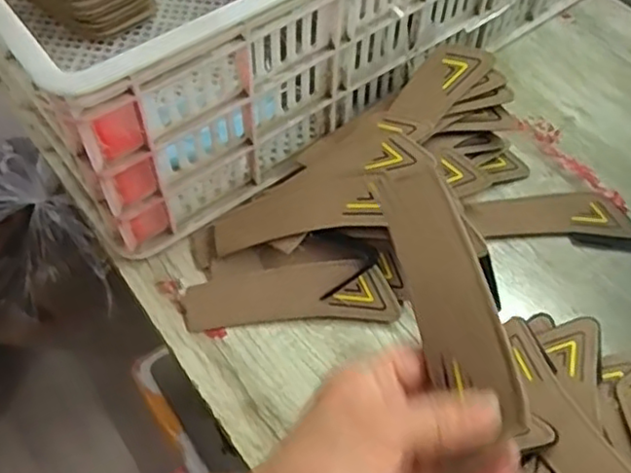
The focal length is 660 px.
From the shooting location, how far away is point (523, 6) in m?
0.67

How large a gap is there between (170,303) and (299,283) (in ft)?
0.32

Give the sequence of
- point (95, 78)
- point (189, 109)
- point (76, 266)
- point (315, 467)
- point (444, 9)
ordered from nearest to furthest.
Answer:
1. point (315, 467)
2. point (95, 78)
3. point (189, 109)
4. point (444, 9)
5. point (76, 266)

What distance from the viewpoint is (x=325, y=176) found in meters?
0.50

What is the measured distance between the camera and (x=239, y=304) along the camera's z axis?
0.49m

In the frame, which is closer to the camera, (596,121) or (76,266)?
(596,121)

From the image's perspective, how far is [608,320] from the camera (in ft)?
1.61

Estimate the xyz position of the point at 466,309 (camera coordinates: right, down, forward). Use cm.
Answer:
(7.3, 3.5, 31.4)

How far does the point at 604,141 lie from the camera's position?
602 mm

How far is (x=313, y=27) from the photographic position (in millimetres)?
470

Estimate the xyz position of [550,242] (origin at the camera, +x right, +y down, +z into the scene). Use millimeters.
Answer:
(191, 5, 530)

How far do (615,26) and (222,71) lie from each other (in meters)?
0.49

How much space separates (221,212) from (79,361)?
2.167 feet

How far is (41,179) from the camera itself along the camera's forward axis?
36.14 inches

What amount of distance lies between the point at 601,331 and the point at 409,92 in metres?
0.24

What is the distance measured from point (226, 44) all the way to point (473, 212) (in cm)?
24.9

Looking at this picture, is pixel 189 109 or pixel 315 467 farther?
pixel 189 109

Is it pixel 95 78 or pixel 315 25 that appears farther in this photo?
pixel 315 25

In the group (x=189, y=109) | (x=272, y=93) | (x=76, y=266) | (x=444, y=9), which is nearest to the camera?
(x=189, y=109)

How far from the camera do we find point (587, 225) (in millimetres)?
535

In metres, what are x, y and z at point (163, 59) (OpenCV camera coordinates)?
(-0.088, -0.103, 0.380)

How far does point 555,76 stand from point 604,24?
0.12m

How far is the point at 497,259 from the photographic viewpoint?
0.52 metres
